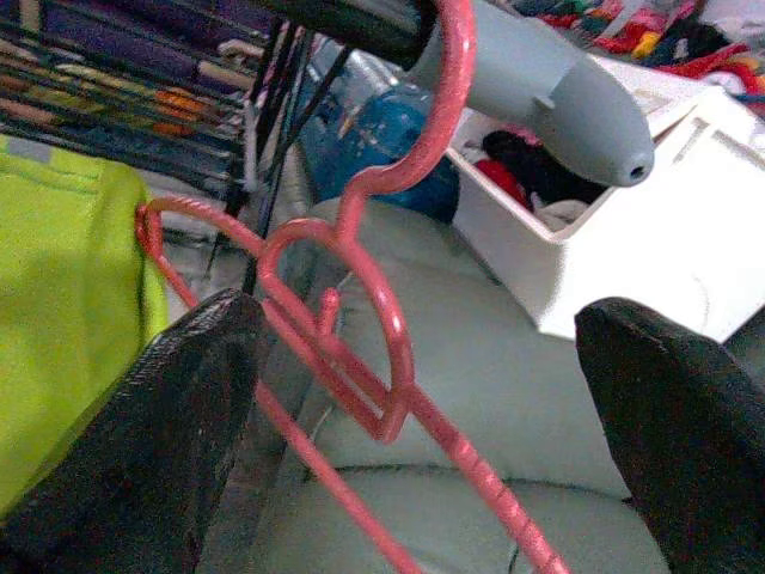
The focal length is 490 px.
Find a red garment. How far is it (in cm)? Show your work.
Position in the image: (490, 168)
Endpoints: (482, 160), (526, 197)
Apparent size = sqrt((526 - 482)**2 + (197 - 160)**2) = 57 px
Actual size ~ 7.7 cm
Depth = focal length * actual size / apparent size = 490 * 7.7 / 57 = 66.2 cm
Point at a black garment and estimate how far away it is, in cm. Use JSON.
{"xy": [126, 507], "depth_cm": 5.7}
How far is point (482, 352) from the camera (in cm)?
48.1
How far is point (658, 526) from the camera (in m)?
0.077
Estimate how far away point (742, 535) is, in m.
0.062
